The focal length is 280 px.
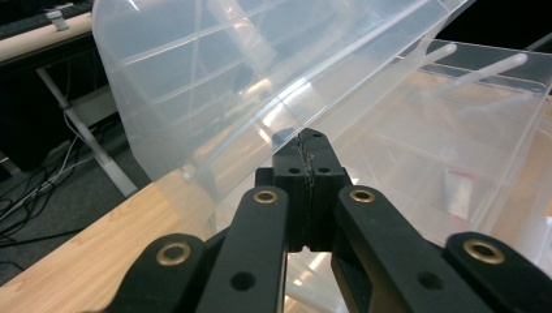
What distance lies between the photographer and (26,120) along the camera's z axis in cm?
156.1

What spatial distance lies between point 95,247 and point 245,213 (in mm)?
391

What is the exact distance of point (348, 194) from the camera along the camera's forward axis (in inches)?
3.06

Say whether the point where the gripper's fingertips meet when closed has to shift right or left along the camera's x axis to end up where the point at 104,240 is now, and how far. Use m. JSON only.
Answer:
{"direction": "left", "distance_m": 0.238}

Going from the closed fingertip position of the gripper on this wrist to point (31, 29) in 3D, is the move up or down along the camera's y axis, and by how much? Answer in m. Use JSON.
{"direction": "up", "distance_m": 0.470}

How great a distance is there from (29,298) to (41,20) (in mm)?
1248

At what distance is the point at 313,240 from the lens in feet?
0.299

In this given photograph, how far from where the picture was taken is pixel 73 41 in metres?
0.828

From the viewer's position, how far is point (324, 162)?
0.094 m

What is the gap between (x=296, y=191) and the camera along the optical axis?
88 millimetres

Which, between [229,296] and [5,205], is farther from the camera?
[5,205]

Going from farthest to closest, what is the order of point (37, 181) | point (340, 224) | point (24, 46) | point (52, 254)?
point (37, 181)
point (24, 46)
point (52, 254)
point (340, 224)

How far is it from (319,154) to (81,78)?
1900 millimetres

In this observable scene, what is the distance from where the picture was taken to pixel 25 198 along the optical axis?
4.768 feet

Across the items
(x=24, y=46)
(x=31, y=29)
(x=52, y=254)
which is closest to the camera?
(x=52, y=254)

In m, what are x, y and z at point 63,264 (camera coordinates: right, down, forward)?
(-0.270, 0.136, 0.355)

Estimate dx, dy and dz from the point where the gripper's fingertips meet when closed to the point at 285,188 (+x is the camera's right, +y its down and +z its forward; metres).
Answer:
(-0.007, 0.008, -0.024)

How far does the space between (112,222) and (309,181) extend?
1.315 ft

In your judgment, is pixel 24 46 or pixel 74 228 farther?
pixel 74 228

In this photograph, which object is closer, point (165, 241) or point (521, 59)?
point (165, 241)

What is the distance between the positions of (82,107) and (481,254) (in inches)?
66.62

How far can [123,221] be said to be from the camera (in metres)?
0.396

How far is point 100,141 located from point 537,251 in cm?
205.6

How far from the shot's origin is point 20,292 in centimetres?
33.5

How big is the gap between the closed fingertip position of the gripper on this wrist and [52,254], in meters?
0.419

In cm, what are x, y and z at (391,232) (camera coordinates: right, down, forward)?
(2.6, 1.7, 6.3)

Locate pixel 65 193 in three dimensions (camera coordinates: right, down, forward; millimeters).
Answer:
(-1090, 191, 1452)
